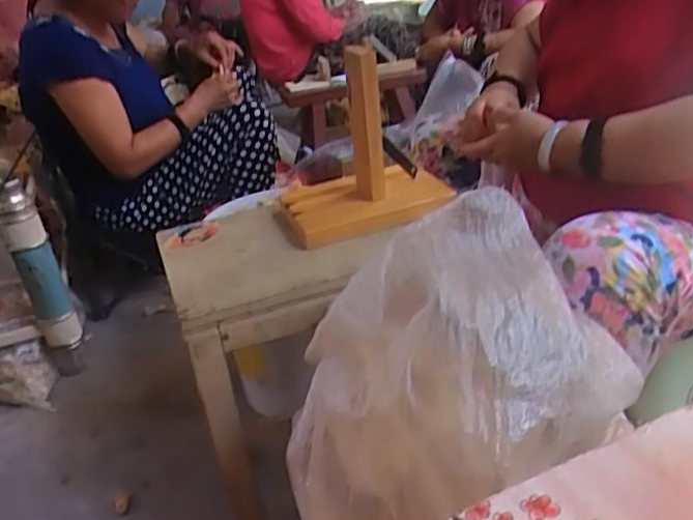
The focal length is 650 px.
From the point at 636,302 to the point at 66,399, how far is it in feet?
3.84

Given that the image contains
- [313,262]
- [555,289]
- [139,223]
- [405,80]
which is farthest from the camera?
[405,80]

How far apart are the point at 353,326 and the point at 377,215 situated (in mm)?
234

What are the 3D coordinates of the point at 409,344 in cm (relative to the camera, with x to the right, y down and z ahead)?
(5.9, 7.8, 59.9)

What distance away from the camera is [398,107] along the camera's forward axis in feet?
6.63

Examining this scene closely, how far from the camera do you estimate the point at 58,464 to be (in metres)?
1.25

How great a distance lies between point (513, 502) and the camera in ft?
1.35

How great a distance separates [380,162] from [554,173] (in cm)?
23.9

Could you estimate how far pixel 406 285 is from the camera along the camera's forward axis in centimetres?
63.1

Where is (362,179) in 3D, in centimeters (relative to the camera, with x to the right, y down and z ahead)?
(2.2, -11.5, 92.6)

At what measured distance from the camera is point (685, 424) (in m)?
0.45

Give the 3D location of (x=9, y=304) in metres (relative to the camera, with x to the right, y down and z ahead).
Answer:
(-0.754, 0.099, 1.448)

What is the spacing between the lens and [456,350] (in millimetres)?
567

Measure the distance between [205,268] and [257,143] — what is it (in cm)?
72.6

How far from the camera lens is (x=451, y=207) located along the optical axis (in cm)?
67.6

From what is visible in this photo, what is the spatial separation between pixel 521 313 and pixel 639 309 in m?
0.19

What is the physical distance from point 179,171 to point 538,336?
45.35 inches

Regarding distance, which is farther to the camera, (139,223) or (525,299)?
(139,223)

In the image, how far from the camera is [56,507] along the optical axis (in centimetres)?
111.8

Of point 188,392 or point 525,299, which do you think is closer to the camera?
point 525,299

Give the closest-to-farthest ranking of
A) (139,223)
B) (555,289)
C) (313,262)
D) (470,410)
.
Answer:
1. (470,410)
2. (555,289)
3. (313,262)
4. (139,223)

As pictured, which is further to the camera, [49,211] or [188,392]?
[49,211]

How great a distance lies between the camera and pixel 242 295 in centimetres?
76.6
